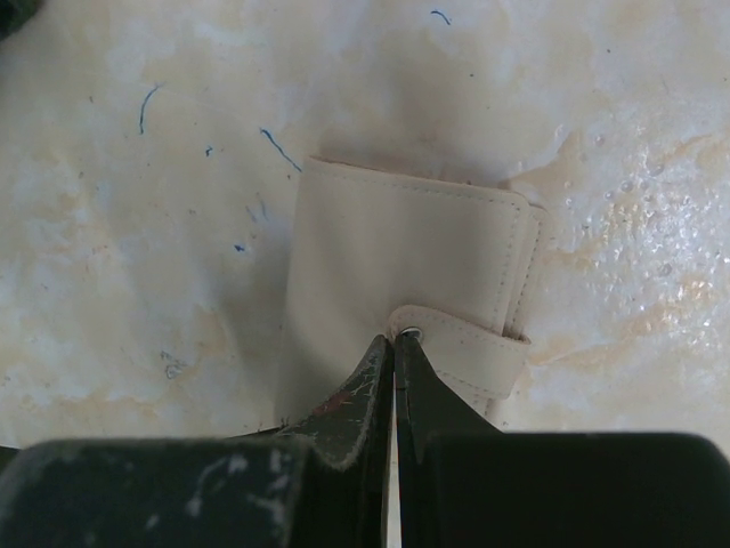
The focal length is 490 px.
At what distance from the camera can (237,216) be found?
0.595 ft

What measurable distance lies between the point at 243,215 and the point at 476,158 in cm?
8.4

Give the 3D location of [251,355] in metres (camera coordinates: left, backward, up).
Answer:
(0.043, -0.195, -0.031)

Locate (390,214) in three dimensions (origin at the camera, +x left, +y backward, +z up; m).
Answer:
(-0.008, -0.146, 0.018)

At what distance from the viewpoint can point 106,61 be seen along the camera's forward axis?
7.16 inches

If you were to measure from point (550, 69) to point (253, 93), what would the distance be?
9.5 cm

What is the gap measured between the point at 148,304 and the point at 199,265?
3.0 cm

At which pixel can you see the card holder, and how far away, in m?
(407, 251), 0.148 m

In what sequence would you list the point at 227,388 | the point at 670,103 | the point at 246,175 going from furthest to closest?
1. the point at 227,388
2. the point at 246,175
3. the point at 670,103

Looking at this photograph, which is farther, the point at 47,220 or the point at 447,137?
the point at 47,220

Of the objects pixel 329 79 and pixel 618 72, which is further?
pixel 329 79

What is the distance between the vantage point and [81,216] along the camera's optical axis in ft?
0.663

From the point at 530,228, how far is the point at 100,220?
6.36 inches

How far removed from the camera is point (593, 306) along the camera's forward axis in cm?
15.1

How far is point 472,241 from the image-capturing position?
0.464 ft

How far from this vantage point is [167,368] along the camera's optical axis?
0.209 meters

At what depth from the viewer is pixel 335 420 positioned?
0.275ft

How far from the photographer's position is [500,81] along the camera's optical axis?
0.470 feet
